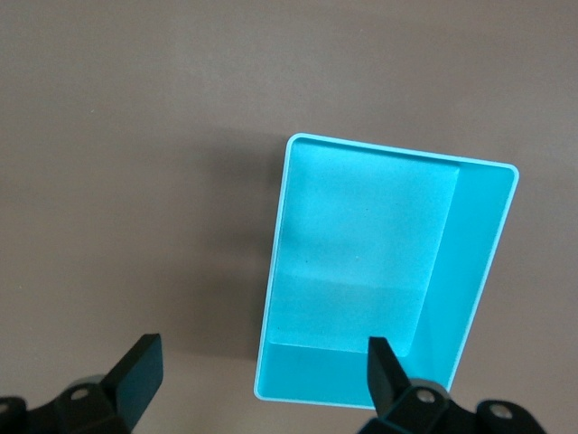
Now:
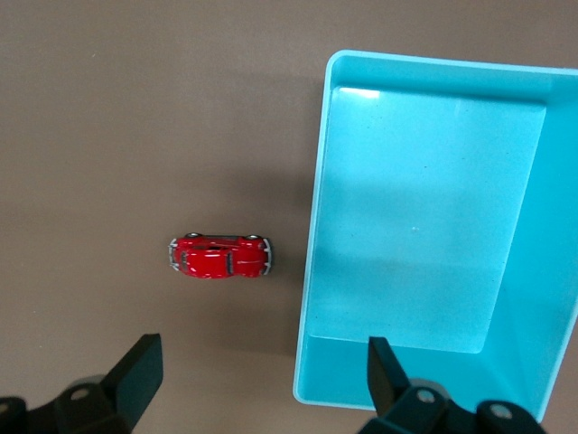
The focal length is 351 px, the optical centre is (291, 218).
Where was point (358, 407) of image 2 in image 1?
[310, 402]
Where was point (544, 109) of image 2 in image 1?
[457, 170]
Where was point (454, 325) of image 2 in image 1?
[387, 333]
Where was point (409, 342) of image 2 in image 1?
[351, 347]
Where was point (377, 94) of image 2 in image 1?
[329, 151]
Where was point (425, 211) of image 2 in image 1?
[366, 243]
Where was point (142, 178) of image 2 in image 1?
[128, 210]
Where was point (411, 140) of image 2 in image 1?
[355, 188]
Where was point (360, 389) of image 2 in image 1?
[313, 387]
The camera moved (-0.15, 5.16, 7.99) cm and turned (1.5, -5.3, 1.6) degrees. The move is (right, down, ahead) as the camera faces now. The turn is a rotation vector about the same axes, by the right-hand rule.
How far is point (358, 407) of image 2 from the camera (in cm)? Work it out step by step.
Match in image 1: (310, 402)
Lens distortion: small
With the camera's turn undone = (310, 402) rotated by (-1.5, 5.3, -1.6) degrees = (349, 415)
Parallax in x = 349 − 358 = -9 px, too small to triangulate
Depth by eye ≈ 33.9 cm
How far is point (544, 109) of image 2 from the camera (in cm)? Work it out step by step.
Match in image 1: (457, 170)
Lens distortion: small
With the camera's turn undone = (457, 170) rotated by (-1.5, 5.3, -1.6) degrees = (497, 172)
Parallax in y = 172 − 109 = 63 px
Pixels from centre = 172 − 218 = -46 px
Depth = (focal length × move down − pixels from centre × move ahead) / parallax = (351 × 5.16 − (-46) × 7.99) / 63 = (1811.16 − (-367.54)) / 63 = 2178.7 / 63 = 34.6 cm
